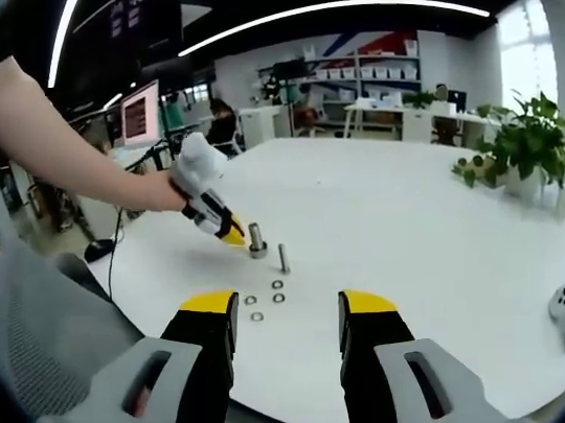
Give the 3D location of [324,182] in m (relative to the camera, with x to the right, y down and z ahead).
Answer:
(0.132, -0.090, 0.673)

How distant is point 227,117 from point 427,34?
504.6 cm

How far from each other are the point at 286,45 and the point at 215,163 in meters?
6.170

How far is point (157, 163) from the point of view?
0.874m

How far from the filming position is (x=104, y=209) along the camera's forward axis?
1.580m

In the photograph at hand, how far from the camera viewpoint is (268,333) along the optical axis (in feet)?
0.893

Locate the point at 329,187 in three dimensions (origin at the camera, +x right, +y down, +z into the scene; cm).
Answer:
(13.7, -7.0, 63.6)

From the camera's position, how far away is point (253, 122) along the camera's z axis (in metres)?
3.625

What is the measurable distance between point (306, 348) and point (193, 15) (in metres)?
4.254

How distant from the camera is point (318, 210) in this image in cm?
53.7

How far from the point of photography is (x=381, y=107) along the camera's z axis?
104.60 inches

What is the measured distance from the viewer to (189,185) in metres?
0.290

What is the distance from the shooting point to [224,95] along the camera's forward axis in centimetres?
592.4

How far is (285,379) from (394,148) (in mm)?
1000

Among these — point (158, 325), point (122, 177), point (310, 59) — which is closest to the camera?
point (122, 177)

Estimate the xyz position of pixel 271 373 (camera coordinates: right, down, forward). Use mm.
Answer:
(-13, 201, 218)

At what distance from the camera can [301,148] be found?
1039 millimetres

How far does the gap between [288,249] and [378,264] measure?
0.566 feet

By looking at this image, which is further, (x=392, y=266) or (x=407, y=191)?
(x=407, y=191)

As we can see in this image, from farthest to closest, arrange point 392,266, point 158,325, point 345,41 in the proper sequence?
point 345,41, point 392,266, point 158,325

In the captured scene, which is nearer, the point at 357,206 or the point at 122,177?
the point at 122,177

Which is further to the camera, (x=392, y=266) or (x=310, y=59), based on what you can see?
(x=310, y=59)

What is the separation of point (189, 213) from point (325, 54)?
231.17 inches
